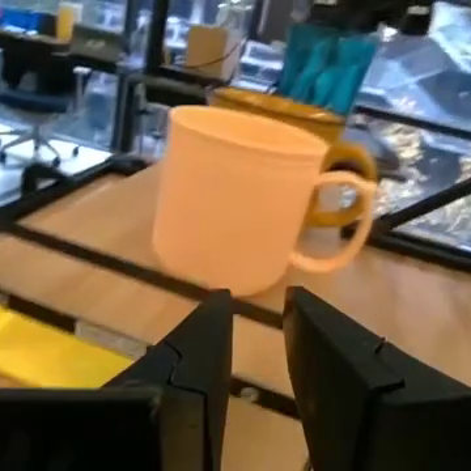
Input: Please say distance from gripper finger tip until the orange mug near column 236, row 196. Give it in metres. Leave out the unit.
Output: 0.104
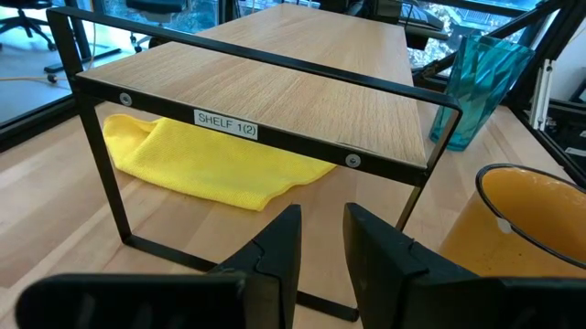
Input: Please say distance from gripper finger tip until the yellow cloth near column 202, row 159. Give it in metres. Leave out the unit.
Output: 0.241
